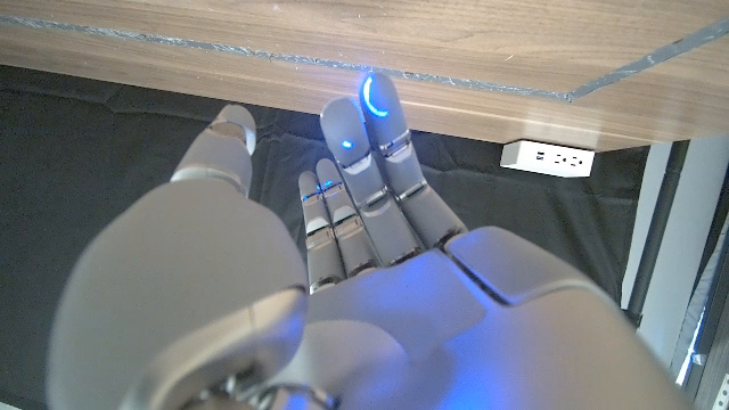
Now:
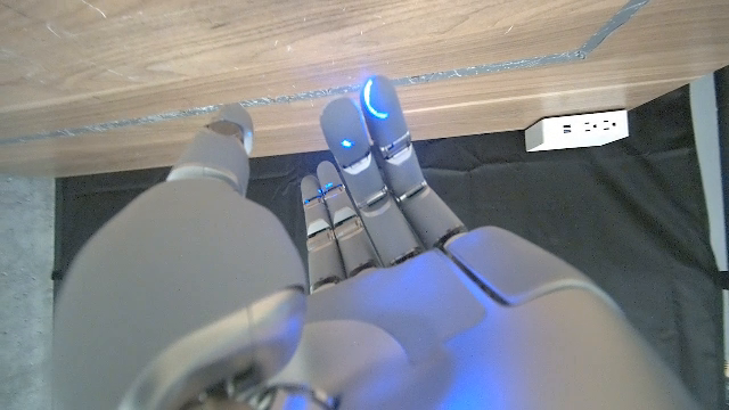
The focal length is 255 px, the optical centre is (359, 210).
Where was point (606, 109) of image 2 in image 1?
[578, 147]
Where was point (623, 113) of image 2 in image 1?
[591, 154]
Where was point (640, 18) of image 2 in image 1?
[627, 83]
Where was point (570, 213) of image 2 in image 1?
[521, 232]
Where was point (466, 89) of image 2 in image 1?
[457, 97]
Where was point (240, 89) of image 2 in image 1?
[215, 32]
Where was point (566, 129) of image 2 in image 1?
[539, 155]
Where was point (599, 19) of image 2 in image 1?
[593, 73]
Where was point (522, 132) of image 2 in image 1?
[500, 146]
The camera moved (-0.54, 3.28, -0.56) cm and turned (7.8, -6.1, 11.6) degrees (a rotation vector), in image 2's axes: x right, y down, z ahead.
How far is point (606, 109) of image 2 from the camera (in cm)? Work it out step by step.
Match in image 1: (578, 147)
Lens distortion: small, but non-square pixels can throw off triangulation
Estimated depth: about 44.7 cm
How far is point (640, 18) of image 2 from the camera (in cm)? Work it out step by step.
Match in image 1: (627, 83)
Lens distortion: small, but non-square pixels can throw off triangulation
Estimated depth: about 23.4 cm
